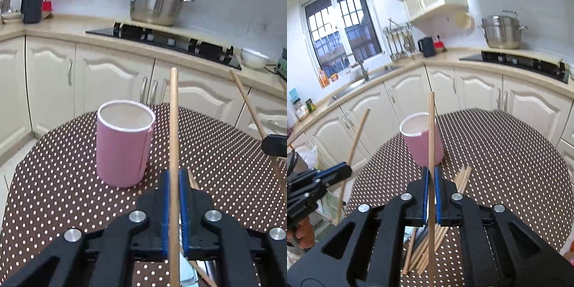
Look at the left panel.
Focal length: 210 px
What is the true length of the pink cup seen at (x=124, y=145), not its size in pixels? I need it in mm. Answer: Estimated 134 millimeters.
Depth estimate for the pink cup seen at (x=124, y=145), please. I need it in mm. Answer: 262 millimeters or so.
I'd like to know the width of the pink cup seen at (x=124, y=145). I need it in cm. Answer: It measures about 7.7 centimeters.
